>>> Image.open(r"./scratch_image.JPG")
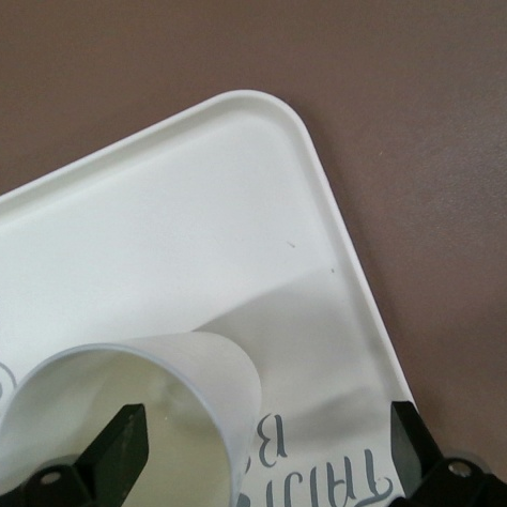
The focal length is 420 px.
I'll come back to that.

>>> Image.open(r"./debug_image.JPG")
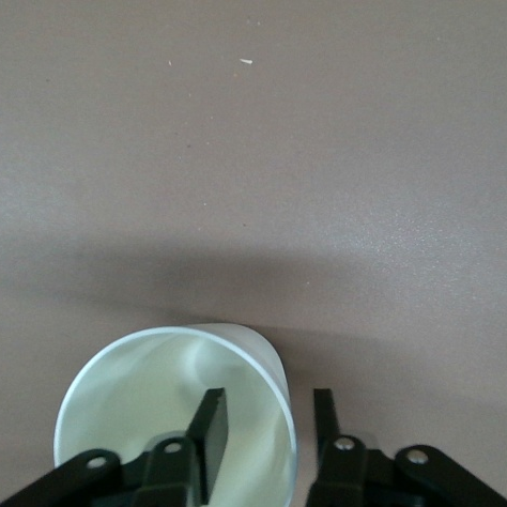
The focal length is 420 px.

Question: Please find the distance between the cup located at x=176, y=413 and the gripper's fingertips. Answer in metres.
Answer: The cup located at x=176, y=413 lies roughly 0.048 m from the fingertips.

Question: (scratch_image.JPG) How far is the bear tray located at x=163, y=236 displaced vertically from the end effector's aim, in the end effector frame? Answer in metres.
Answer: In the eye-in-hand camera, the up/down gap between the gripper's aim and the bear tray located at x=163, y=236 is 0.066 m up.

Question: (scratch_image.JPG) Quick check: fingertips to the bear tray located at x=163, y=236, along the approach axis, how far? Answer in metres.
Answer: The approach depth from the fingertips to the bear tray located at x=163, y=236 is about 0.046 m.

